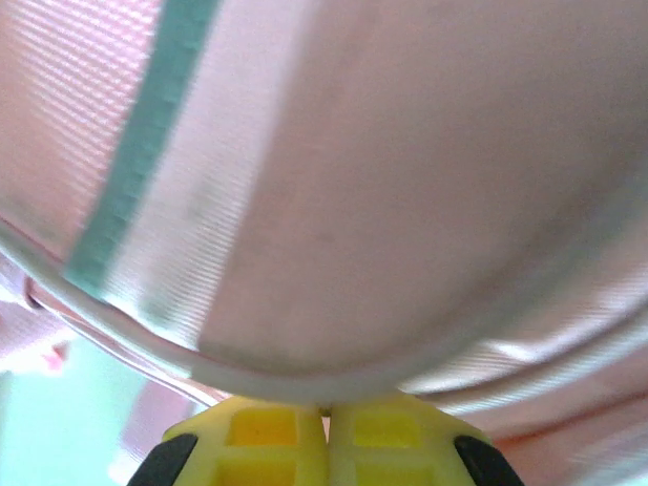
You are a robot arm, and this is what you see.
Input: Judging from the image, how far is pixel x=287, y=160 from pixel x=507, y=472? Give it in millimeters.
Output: Pixel x=287, y=160 and pixel x=507, y=472 are 68 millimeters apart.
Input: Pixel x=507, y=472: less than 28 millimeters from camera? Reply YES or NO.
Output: NO.
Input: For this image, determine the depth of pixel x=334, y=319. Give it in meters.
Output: Pixel x=334, y=319 is at a depth of 0.089 meters.
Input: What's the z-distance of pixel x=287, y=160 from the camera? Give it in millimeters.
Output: The depth of pixel x=287, y=160 is 89 millimeters.
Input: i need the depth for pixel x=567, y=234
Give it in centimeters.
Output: In this image, the depth of pixel x=567, y=234 is roughly 8.3 centimeters.
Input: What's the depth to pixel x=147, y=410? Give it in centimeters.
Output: Pixel x=147, y=410 is at a depth of 20.6 centimeters.
